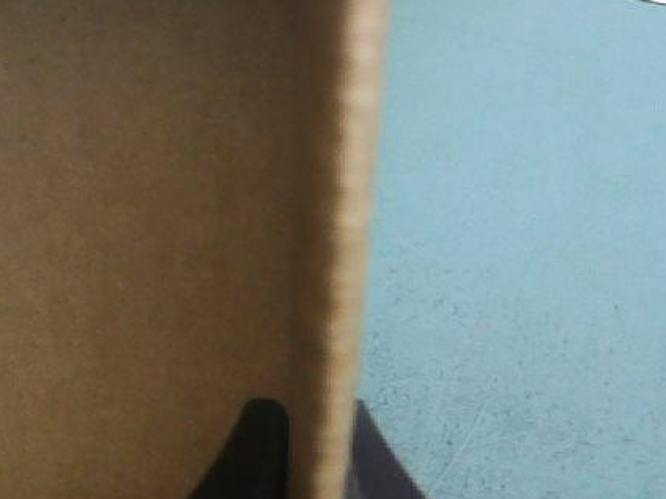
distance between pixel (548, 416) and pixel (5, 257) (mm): 307
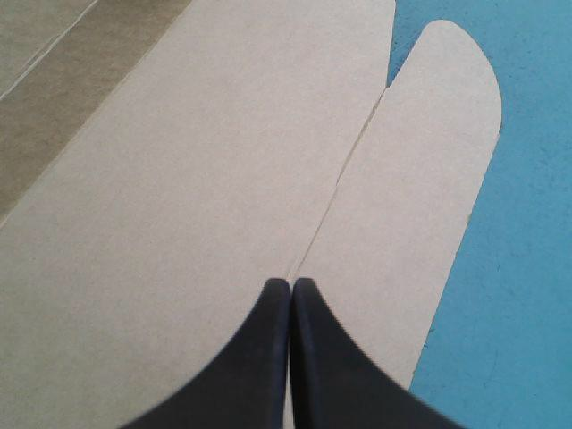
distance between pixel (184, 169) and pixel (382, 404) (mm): 290
